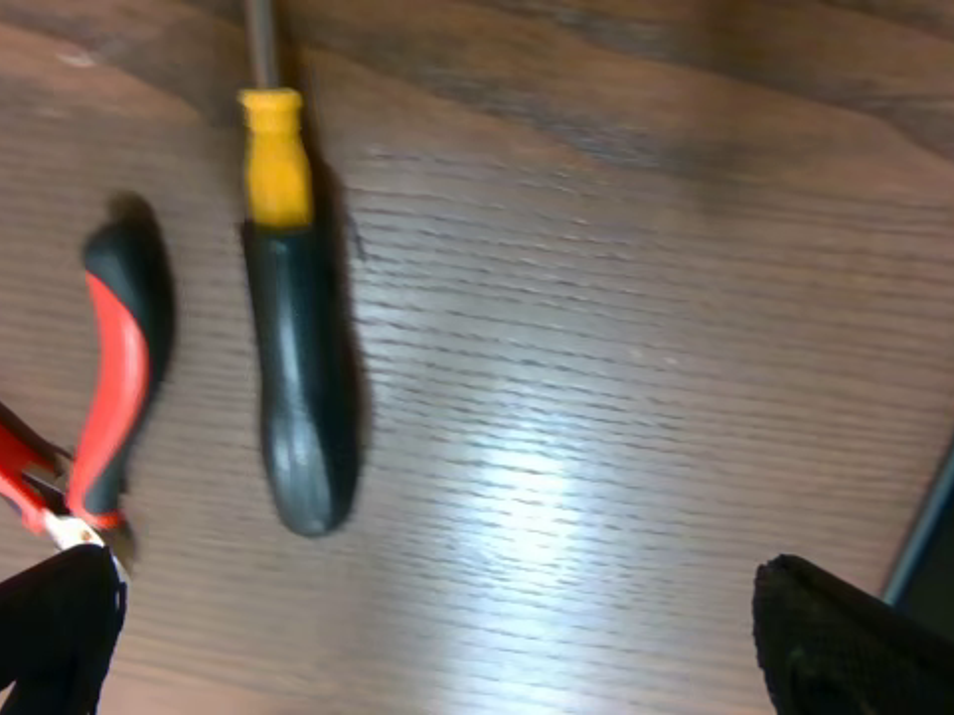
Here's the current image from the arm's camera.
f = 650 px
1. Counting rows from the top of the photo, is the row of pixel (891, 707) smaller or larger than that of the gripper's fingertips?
larger
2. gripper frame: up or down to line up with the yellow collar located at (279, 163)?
up
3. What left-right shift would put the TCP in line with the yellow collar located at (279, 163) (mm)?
29 mm left
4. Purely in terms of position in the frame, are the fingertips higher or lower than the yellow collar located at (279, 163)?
lower
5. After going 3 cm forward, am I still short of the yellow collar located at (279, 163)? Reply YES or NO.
YES
